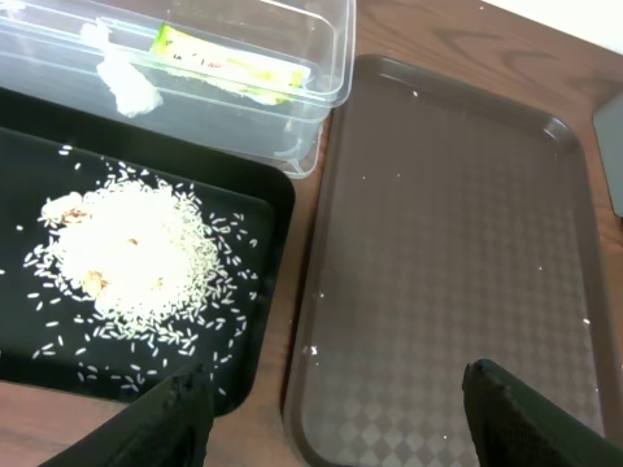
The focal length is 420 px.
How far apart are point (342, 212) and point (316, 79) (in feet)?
0.429

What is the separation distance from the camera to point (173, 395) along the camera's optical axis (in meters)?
0.082

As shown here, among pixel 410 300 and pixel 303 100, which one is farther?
pixel 410 300

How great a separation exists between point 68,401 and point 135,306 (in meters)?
0.071

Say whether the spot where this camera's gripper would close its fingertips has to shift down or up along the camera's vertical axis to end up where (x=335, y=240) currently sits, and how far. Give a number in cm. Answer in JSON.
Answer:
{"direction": "up", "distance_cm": 2.8}

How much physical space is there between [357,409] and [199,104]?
0.262m

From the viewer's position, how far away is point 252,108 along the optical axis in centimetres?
32.6

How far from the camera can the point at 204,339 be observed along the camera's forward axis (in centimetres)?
31.3

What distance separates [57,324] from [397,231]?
27.7 centimetres

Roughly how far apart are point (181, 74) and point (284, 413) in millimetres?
249

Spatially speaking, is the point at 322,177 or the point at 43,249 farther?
the point at 322,177

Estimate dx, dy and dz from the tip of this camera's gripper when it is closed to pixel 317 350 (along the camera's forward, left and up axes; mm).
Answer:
(233, 0, -57)

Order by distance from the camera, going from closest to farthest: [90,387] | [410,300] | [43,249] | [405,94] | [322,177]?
[90,387] → [43,249] → [410,300] → [322,177] → [405,94]

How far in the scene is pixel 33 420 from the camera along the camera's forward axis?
0.896ft

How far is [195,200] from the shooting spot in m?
0.354

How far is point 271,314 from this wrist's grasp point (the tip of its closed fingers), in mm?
243

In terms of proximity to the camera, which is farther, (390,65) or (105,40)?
(390,65)

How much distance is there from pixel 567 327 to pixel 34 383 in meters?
0.438

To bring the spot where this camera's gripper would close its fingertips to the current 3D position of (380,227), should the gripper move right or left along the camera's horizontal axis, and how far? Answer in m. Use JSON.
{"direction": "right", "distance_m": 0.060}

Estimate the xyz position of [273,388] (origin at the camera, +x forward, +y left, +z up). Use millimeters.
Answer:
(312, 28, -114)

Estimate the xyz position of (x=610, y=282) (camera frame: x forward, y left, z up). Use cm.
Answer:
(42.5, -31.7, -5.1)

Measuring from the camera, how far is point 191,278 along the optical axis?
328 millimetres

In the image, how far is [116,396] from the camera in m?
0.286

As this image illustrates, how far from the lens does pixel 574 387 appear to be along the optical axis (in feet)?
1.198

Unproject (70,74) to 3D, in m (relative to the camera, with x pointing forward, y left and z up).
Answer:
(0.315, 0.175, 0.116)

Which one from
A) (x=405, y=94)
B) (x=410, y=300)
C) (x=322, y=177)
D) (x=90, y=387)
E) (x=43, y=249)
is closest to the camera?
(x=90, y=387)

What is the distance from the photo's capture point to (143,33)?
412 mm
